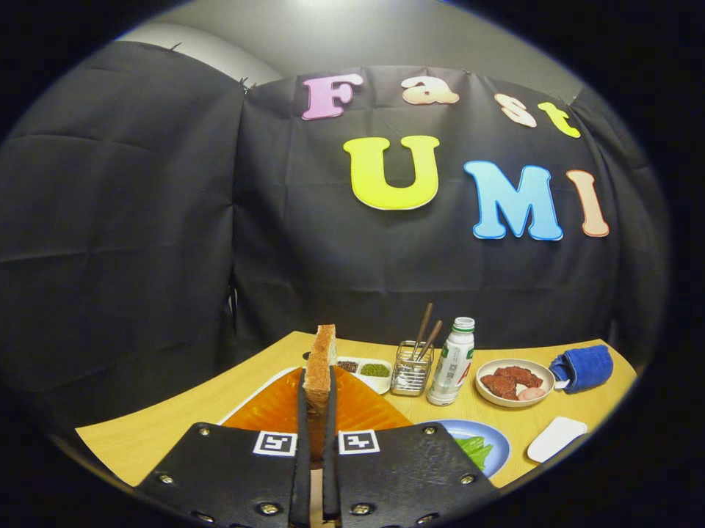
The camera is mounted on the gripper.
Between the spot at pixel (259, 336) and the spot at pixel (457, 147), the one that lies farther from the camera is the spot at pixel (259, 336).
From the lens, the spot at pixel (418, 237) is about 0.687 m away.
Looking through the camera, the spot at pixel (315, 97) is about 0.726 m away.
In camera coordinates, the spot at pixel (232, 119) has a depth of 0.685 m.
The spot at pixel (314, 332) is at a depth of 0.759 m.
